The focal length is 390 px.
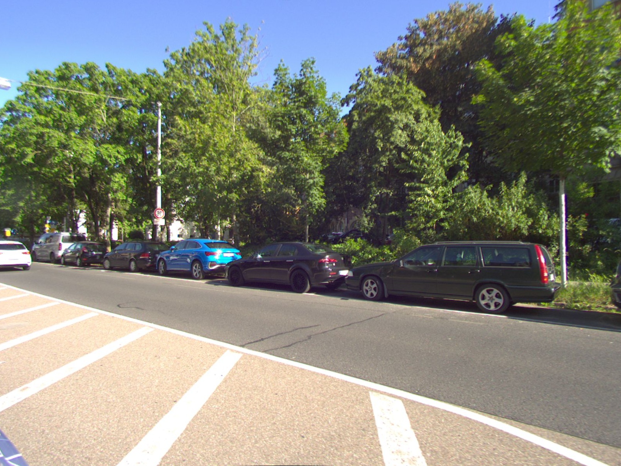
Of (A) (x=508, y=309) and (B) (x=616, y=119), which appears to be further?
(B) (x=616, y=119)

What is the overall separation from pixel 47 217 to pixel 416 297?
5505cm

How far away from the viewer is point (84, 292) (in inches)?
469

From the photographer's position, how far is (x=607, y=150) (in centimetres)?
860

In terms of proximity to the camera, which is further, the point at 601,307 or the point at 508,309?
the point at 601,307

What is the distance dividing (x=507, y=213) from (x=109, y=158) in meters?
20.3

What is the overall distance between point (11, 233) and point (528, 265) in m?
58.0

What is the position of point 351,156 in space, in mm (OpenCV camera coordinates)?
(1963, -3592, 18754)

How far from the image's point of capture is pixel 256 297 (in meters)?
11.2

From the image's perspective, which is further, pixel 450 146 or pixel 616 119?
pixel 450 146

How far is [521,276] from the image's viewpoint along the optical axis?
772 cm

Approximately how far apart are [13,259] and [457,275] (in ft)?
61.5

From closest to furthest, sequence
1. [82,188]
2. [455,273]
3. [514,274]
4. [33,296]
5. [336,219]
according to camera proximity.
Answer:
[514,274] < [455,273] < [33,296] < [336,219] < [82,188]

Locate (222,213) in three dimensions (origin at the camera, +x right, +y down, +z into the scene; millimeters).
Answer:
(-3973, -881, 17297)

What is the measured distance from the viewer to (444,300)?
8.53m

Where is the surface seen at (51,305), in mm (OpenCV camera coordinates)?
(-6427, 1735, 9264)

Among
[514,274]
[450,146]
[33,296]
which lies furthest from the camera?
[450,146]

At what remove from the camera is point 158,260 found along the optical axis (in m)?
16.4

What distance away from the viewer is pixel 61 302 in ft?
32.2

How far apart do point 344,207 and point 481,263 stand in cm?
1503

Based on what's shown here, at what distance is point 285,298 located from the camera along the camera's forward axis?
1104 centimetres

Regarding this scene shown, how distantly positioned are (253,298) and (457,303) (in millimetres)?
5427

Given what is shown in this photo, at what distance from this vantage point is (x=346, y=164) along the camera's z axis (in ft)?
67.2
